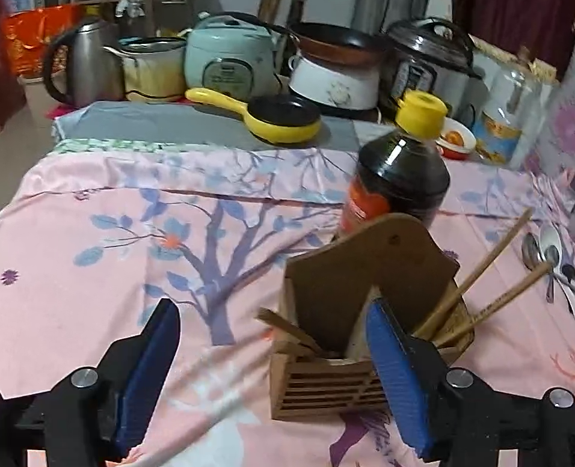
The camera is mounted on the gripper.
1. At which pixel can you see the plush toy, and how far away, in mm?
no plush toy in view
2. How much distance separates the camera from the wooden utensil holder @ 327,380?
roughly 266mm
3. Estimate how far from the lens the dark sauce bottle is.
roughly 251mm
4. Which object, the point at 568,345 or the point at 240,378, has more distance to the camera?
the point at 568,345
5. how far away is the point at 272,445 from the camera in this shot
roughly 296mm
